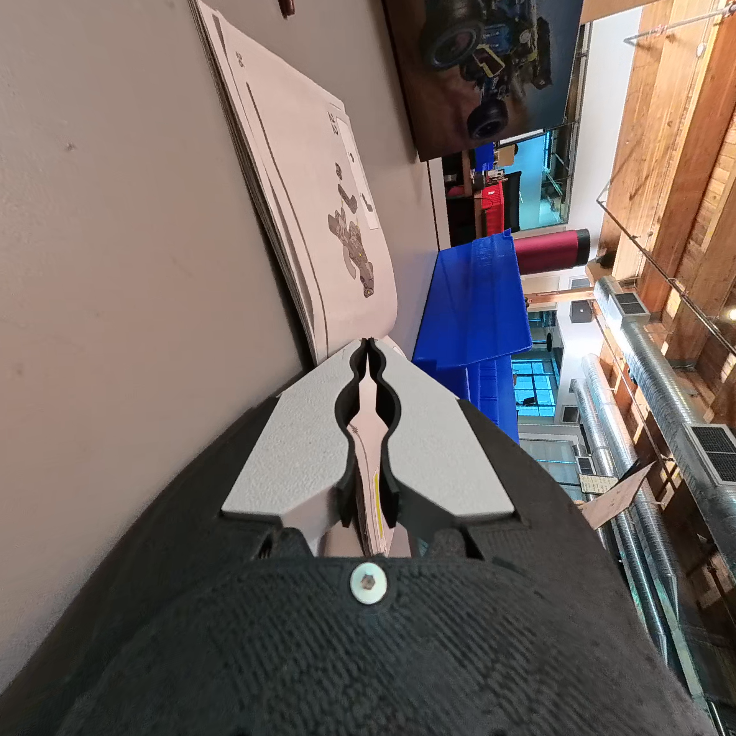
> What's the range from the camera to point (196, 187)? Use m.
0.082 m.
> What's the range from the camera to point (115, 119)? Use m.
0.064 m.
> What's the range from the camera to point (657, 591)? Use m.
4.253 m.
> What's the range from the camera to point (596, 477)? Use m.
3.161 m.
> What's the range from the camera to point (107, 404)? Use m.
0.062 m.
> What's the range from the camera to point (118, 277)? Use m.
0.064 m.
